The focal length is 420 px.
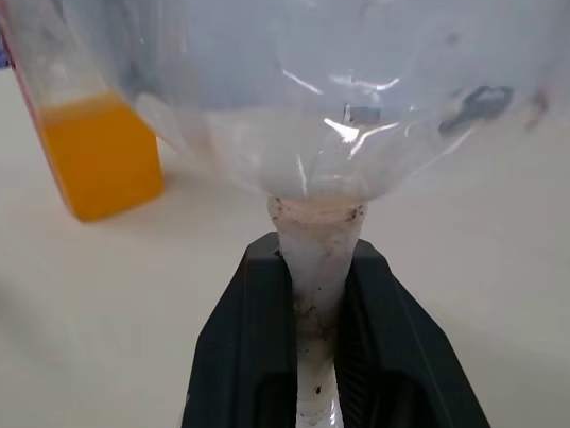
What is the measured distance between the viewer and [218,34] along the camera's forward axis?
6.3 centimetres

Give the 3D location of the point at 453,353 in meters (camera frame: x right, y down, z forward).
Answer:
(0.026, 0.021, 0.066)

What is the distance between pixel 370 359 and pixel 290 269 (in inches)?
0.78

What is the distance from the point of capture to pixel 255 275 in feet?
0.233

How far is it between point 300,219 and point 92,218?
193 millimetres

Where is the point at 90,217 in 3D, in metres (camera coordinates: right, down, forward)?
(-0.108, 0.002, 0.226)

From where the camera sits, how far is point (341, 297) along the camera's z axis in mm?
76

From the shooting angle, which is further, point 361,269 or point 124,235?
point 124,235

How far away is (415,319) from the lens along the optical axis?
0.224ft

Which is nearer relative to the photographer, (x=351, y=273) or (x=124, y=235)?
(x=351, y=273)

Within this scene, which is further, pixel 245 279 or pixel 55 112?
pixel 55 112

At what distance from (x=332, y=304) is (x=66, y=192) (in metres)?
0.191

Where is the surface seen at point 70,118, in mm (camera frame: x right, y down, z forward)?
(-109, -49, 206)

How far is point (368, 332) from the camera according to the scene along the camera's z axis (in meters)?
0.065

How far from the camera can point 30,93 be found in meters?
0.195

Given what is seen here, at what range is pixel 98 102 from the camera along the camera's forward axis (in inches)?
8.27

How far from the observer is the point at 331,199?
0.064 meters

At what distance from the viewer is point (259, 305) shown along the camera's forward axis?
66 mm

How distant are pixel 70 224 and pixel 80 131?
5.1 cm

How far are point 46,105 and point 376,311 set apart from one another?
20.0 centimetres
